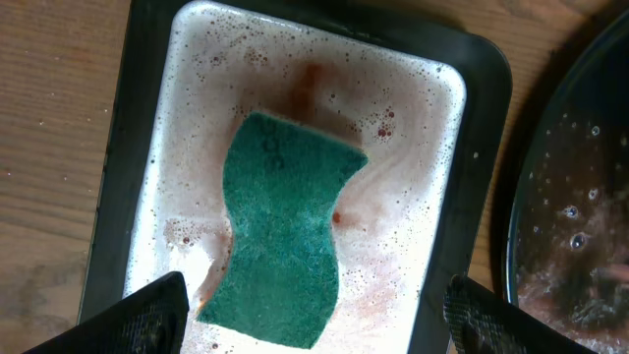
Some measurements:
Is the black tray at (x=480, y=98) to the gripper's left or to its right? right
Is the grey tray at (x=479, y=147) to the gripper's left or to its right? right
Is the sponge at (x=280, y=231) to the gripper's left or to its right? left
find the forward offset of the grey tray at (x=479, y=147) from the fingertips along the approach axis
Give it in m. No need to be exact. roughly 0.12 m
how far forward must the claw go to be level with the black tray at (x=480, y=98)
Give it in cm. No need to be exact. roughly 13 cm
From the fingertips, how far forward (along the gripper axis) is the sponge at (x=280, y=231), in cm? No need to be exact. roughly 7 cm
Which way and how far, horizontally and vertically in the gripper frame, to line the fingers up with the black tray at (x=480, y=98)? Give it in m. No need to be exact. right 0.10 m / up 0.03 m
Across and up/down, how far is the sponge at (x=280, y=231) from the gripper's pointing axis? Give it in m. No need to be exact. left 0.02 m / down 0.03 m
